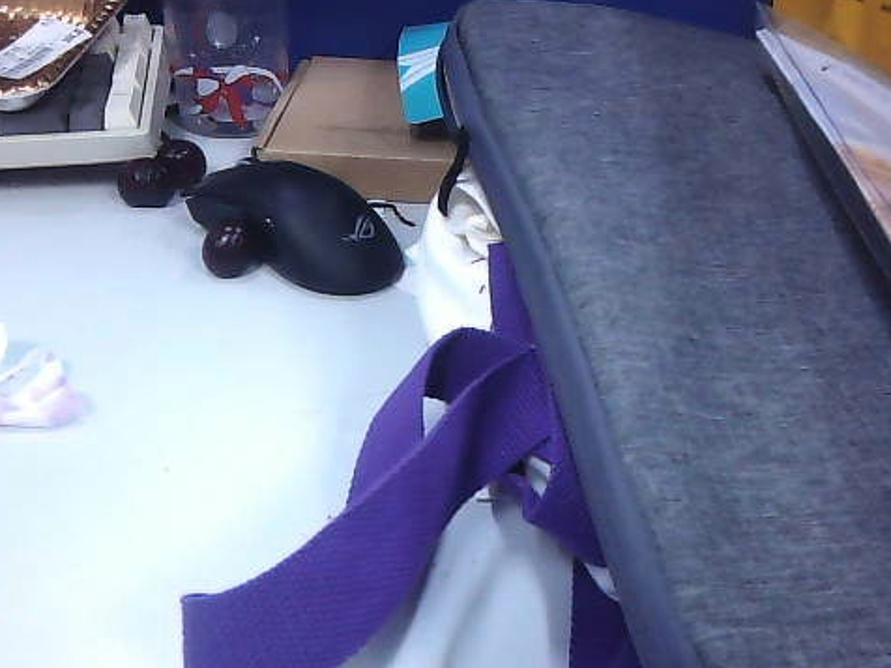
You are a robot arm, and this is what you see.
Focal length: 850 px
i need the depth for the black mouse
(Unit: cm) Roughly is fine. Answer in JSON.
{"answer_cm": 41}

Verify: width of the black mouse > 8 cm? Answer in JSON.
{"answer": false}

Please tell me the depth of the purple strap at (x=261, y=637) as seen from the camera. (Unit: cm) Roughly is fine. Answer in JSON.
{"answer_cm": 20}

